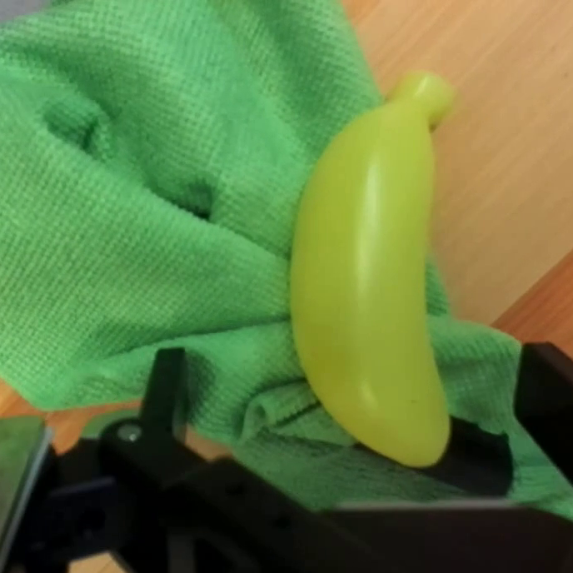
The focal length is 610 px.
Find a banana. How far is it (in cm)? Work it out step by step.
Position in the image: (368, 276)
Edge pixels: (369, 448), (371, 109)
Size in pixels = √((371 − 369)² + (448 − 109)²) = 339 px
Physical size ≈ 8.2 cm
Depth = focal length × physical size ÷ size in pixels = 610 × 8.2 ÷ 339 = 14.8 cm
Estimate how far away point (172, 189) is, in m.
0.156
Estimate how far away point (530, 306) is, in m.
0.176
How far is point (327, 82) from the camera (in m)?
0.156
